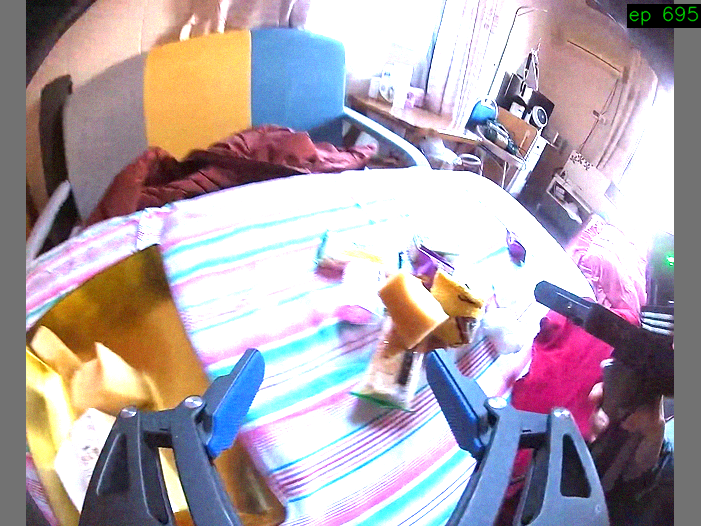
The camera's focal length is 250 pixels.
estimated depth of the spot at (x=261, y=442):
16.7 cm
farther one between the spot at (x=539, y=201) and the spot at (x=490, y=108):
the spot at (x=539, y=201)
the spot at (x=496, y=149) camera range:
129.5 cm
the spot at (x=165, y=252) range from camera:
27.3 cm
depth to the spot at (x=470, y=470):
17.0 cm
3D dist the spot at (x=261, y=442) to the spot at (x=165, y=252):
26.7 cm
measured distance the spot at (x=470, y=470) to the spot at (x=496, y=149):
181.9 cm
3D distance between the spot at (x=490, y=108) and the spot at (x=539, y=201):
115.3 cm
